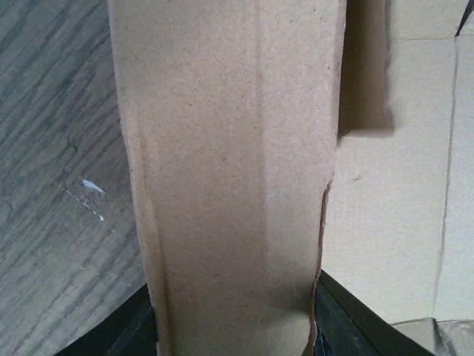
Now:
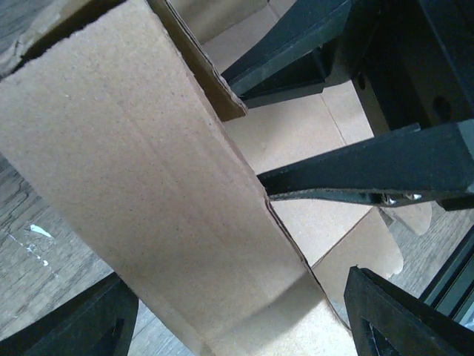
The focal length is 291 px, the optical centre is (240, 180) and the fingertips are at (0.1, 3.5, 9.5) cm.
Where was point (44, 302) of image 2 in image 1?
[105, 257]
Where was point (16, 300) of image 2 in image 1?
[81, 253]
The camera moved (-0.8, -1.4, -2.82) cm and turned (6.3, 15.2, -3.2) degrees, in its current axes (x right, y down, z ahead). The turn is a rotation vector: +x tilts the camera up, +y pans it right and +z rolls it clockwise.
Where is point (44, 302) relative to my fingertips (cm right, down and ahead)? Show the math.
In image 1: (105, 257)
Lens distortion: small
Without the rotation = (105, 257) rotated by (-6.3, -15.2, 3.2) degrees = (-20, 299)
Disparity in x = -20 − 44 = -64 px
Pixels from centre = -20 − 240 = -260 px
Depth = (focal length × move right − pixels from centre × move ahead) / disparity = (291 × (-0.8) − (-260) × (-2.82)) / (-64) = (-232.8 − 733.2) / (-64) = -966 / (-64) = 15.1 cm
Right of the camera = (x − centre x) × depth / focal length = (44 − 240) × 15.1 / 291 = -10.2 cm
Down from the camera = (y − centre y) × depth / focal length = (302 − 180) × 15.1 / 291 = 6.3 cm
Offset = (right, down, depth) − fingertips = (-10.2, 6.3, 15.1) − (0.1, 3.5, 9.5) = (-10.3, 2.8, 5.6) cm
Would closing now pinch that exact spot? no
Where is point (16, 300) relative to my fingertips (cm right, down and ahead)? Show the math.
In image 1: (81, 253)
Lens distortion: small
Without the rotation = (81, 253) rotated by (-6.3, -15.2, 3.2) degrees = (-56, 295)
Disparity in x = -56 − 16 = -72 px
Pixels from centre = -56 − 240 = -296 px
Depth = (focal length × move right − pixels from centre × move ahead) / disparity = (291 × (-0.8) − (-296) × (-2.82)) / (-72) = (-232.8 − 834.72) / (-72) = -1067.52 / (-72) = 14.8 cm
Right of the camera = (x − centre x) × depth / focal length = (16 − 240) × 14.8 / 291 = -11.4 cm
Down from the camera = (y − centre y) × depth / focal length = (300 − 180) × 14.8 / 291 = 6.1 cm
Offset = (right, down, depth) − fingertips = (-11.4, 6.1, 14.8) − (0.1, 3.5, 9.5) = (-11.5, 2.6, 5.3) cm
Would closing now pinch that exact spot? no
